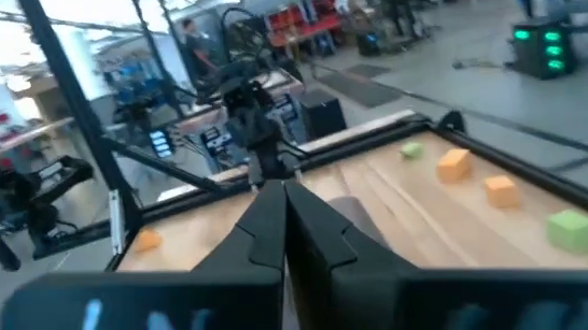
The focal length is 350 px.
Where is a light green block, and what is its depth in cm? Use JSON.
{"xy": [572, 227], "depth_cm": 36.7}
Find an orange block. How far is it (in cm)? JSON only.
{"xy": [455, 162], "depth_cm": 57.4}
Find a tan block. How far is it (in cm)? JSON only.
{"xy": [149, 240], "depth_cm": 74.2}
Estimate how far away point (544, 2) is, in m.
3.317
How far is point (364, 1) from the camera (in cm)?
539.7
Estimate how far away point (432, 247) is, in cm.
45.2
